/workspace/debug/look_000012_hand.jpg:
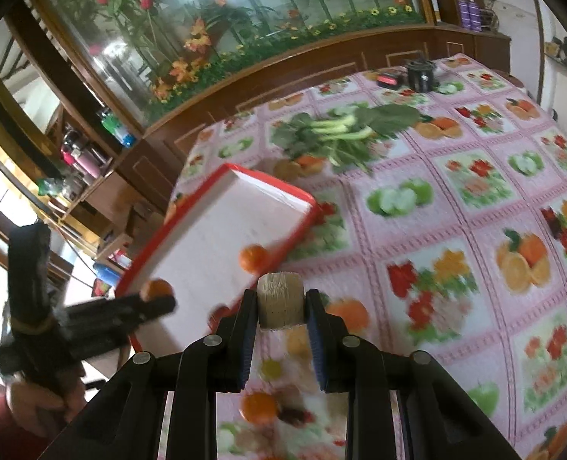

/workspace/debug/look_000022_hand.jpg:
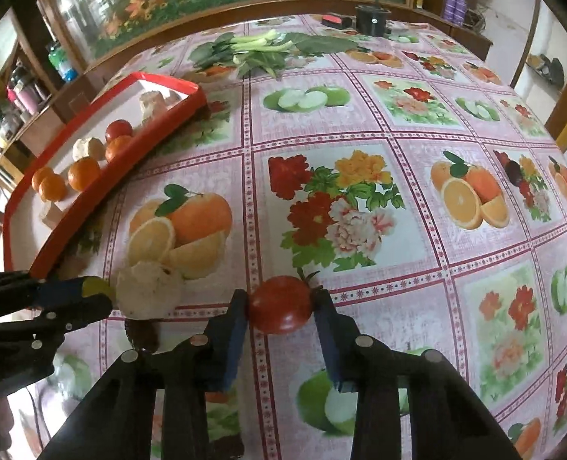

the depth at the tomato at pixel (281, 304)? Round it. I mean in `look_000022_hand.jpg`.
Roughly 10 cm

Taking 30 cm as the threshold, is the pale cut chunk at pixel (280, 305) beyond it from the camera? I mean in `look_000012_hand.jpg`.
No

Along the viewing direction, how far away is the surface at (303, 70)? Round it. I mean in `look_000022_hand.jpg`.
Roughly 23 cm

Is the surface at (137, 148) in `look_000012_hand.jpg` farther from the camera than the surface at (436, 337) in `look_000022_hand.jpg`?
Yes

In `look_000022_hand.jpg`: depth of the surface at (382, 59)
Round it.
Roughly 25 cm

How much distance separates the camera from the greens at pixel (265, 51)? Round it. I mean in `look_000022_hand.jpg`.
Roughly 25 cm

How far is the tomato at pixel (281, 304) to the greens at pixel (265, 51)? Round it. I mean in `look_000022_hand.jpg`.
Roughly 31 cm

